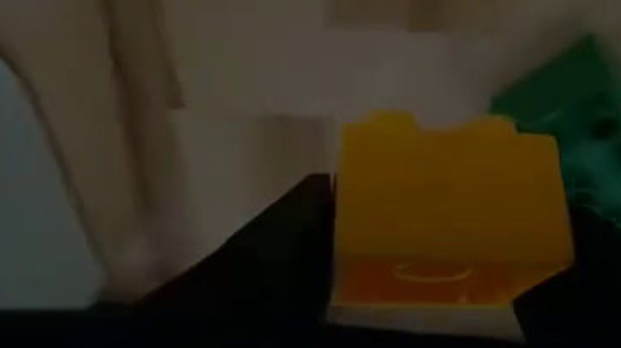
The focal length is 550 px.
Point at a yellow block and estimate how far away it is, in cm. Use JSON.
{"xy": [451, 203], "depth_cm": 7.7}
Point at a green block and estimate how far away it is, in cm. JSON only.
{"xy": [572, 101], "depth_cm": 12.8}
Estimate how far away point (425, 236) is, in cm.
7.5
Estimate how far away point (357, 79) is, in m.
0.149
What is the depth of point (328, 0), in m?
0.136
